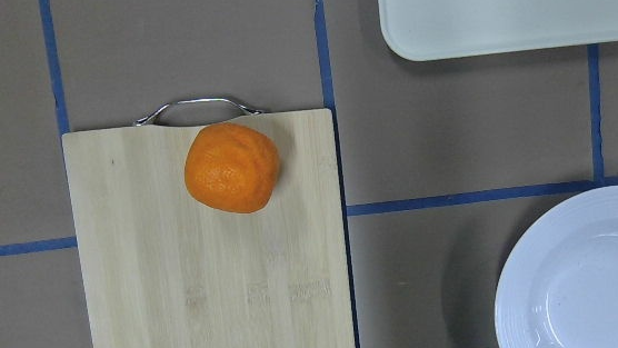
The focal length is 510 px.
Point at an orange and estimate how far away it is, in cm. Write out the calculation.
Position in the image: (230, 168)
Opposite edges: (187, 154), (277, 180)
Span in the image = √((277 − 187)² + (180 − 154)²) = 94 px
Physical span ≈ 7.1 cm
Distance from the camera = focal length × physical span ÷ span in the image = 510 × 7.1 ÷ 94 = 38.5 cm
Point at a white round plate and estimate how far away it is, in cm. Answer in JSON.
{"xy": [609, 299], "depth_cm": 48.2}
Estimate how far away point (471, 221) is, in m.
0.480
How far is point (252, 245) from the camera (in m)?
0.467
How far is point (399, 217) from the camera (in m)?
0.478
